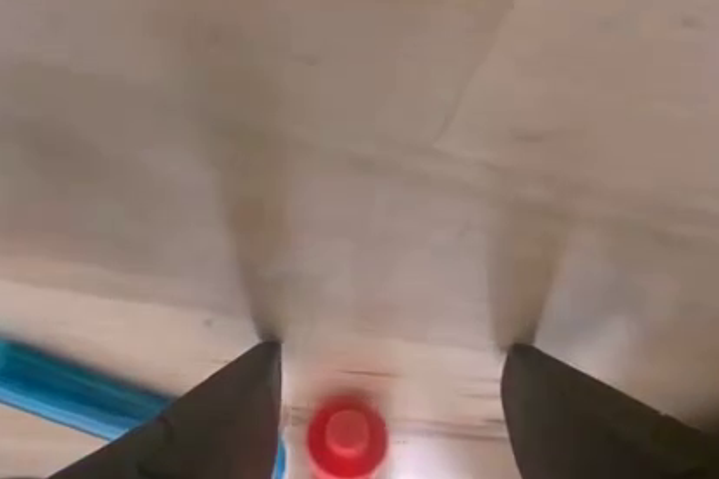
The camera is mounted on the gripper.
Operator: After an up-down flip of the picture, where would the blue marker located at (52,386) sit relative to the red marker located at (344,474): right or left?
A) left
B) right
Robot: A
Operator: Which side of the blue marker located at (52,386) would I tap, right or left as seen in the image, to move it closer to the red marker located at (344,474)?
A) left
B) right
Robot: A
